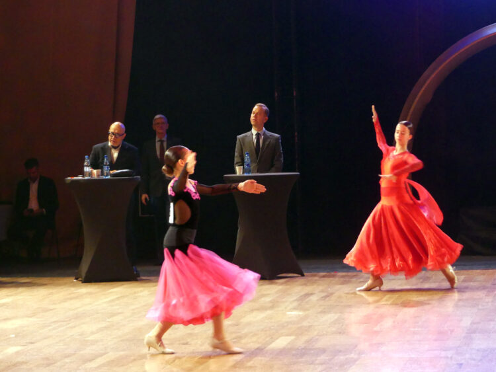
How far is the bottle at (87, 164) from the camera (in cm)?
2435.0
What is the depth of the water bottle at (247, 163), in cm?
2425.0
